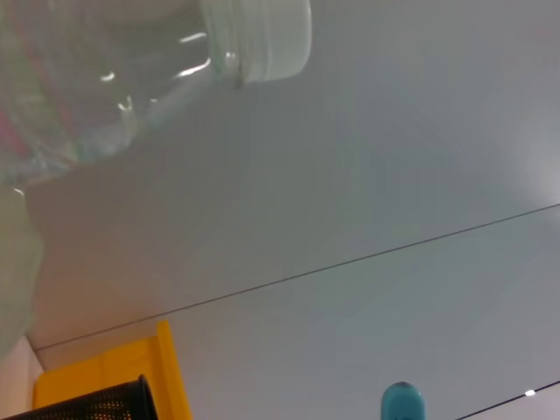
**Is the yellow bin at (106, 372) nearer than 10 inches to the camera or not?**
No.

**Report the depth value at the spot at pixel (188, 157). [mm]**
~433 millimeters.

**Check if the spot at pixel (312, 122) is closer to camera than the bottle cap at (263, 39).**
No.

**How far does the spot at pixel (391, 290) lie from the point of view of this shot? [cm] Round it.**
~61 centimeters.

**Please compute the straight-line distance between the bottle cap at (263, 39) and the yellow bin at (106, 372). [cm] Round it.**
~40 centimeters.

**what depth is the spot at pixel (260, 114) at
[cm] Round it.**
~43 centimeters.

